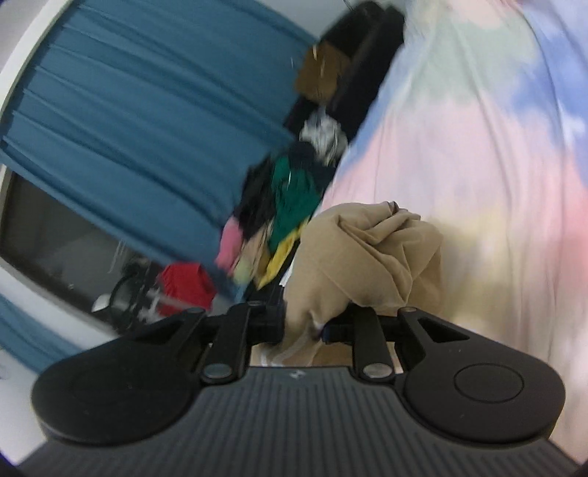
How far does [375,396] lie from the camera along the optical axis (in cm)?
4.9

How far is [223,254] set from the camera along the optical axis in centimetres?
127.6

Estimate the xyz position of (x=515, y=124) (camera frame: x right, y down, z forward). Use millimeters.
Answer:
(248, -122, 223)

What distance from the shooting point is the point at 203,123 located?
51.37 inches

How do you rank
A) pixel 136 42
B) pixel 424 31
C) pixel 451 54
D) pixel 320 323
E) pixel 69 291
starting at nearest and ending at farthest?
pixel 320 323 < pixel 451 54 < pixel 424 31 < pixel 136 42 < pixel 69 291

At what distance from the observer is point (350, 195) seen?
44.9cm

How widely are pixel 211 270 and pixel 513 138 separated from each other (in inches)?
53.85

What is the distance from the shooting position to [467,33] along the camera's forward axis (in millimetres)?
295

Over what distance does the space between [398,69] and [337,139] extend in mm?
607

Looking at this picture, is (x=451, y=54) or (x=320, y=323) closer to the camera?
(x=320, y=323)

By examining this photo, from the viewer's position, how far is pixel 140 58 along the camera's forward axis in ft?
3.568

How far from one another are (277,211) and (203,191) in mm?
496

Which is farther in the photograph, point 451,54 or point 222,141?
point 222,141

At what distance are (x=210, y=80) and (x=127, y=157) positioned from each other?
60.0 cm

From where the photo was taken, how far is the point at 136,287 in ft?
3.275

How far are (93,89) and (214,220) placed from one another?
41.98 inches

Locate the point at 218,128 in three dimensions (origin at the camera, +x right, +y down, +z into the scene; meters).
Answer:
(-0.432, -0.547, 1.339)

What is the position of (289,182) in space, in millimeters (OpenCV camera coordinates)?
(-42, -194, 1089)

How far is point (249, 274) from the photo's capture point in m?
1.172

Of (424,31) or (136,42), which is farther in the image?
(136,42)

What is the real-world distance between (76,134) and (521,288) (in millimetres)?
1761

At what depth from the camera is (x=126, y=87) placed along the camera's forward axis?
109.9 cm

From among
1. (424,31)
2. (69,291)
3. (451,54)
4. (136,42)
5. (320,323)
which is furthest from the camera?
(69,291)
